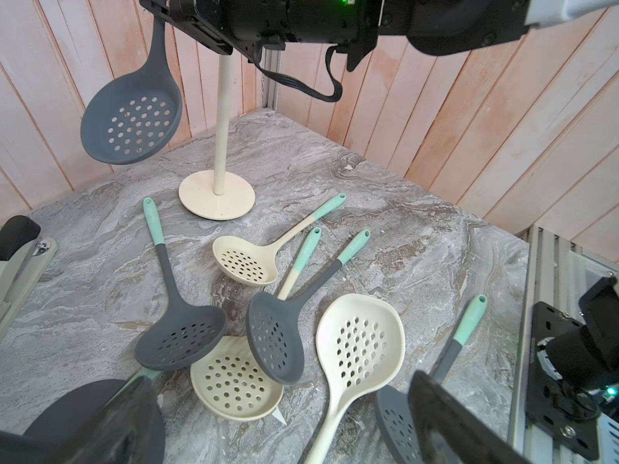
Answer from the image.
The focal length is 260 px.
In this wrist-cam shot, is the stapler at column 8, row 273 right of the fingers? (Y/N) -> N
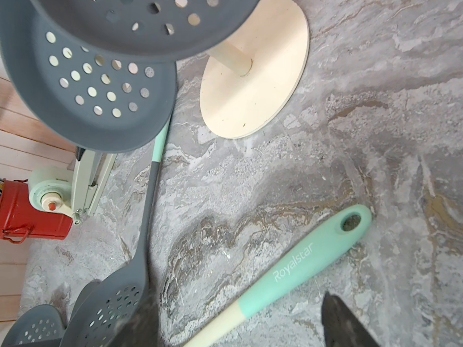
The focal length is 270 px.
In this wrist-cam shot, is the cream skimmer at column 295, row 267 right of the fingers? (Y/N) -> Y
